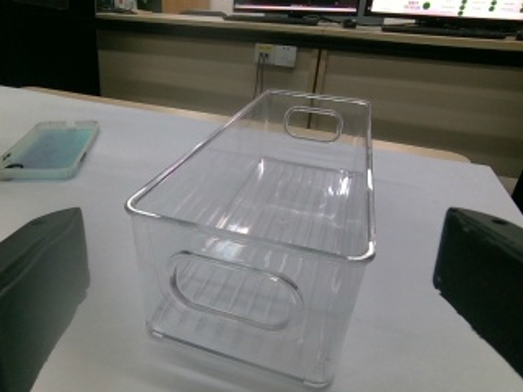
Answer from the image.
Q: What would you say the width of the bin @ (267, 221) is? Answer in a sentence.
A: It's about 10.1 centimetres across.
